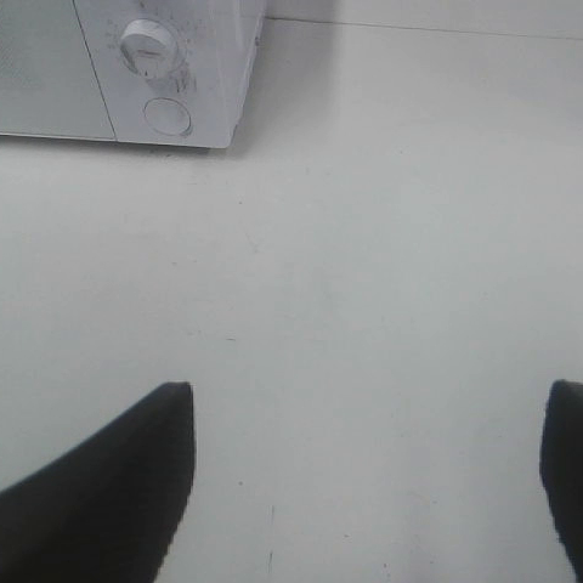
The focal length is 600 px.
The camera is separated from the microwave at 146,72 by 17 inches.
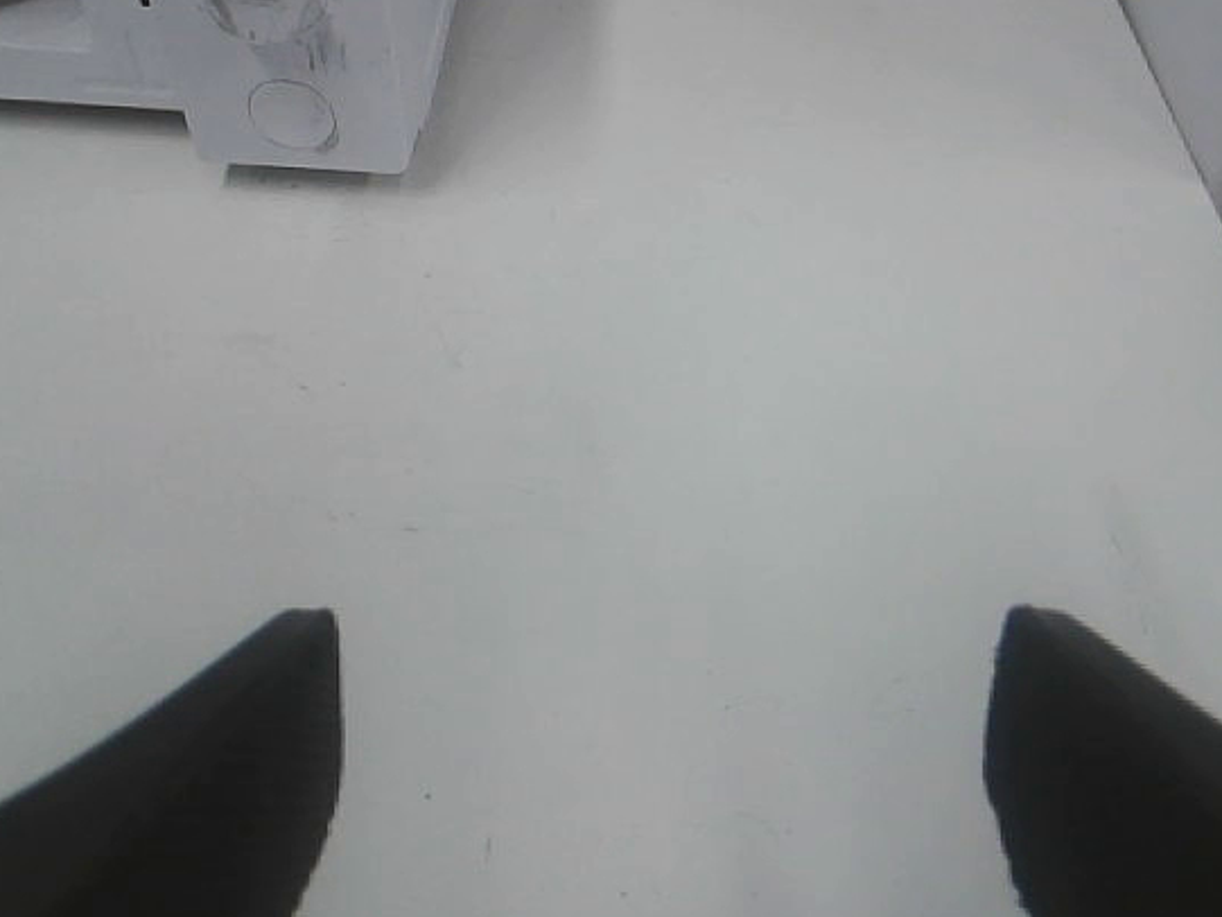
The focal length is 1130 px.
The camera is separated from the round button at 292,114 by 19 inches.
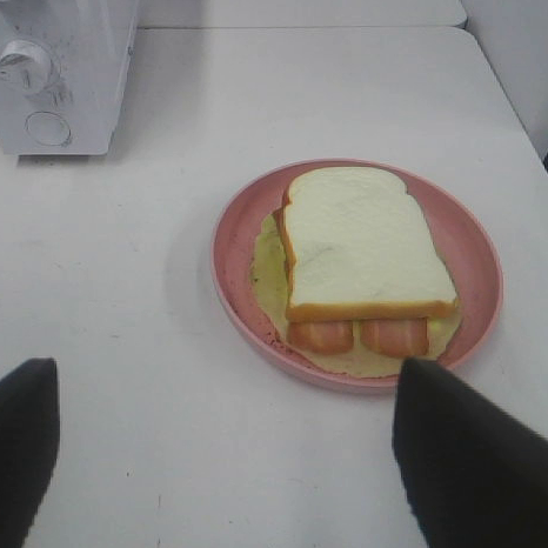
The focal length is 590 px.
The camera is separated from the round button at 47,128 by 20 inches.
